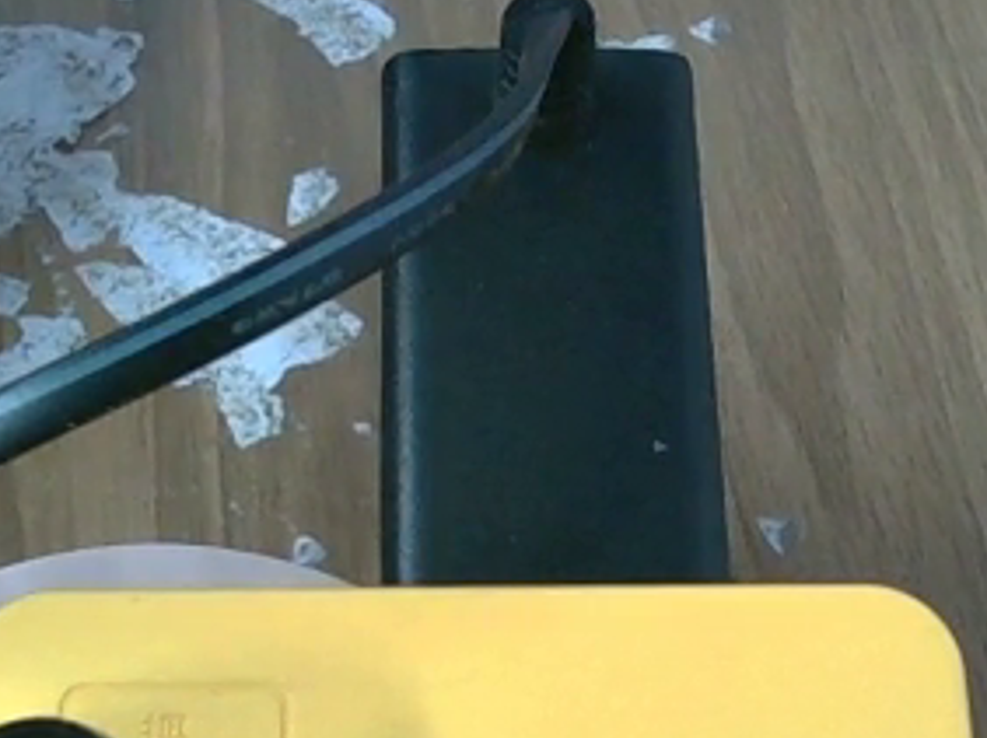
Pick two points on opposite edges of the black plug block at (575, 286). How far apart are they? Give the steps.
Physical span ~ 2.4 cm
Edges: (386, 286), (705, 286)
Apparent span = 705 - 386 = 319 px
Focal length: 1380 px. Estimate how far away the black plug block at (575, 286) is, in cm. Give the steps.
Distance = focal length * physical span / apparent span = 1380 * 2.4 / 319 = 10.4 cm
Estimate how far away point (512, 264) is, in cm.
10.5
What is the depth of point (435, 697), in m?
0.078
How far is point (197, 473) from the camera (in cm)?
18.9
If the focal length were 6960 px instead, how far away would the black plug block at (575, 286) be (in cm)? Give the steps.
Distance = focal length * physical span / apparent span = 6960 * 2.4 / 319 = 52.4 cm
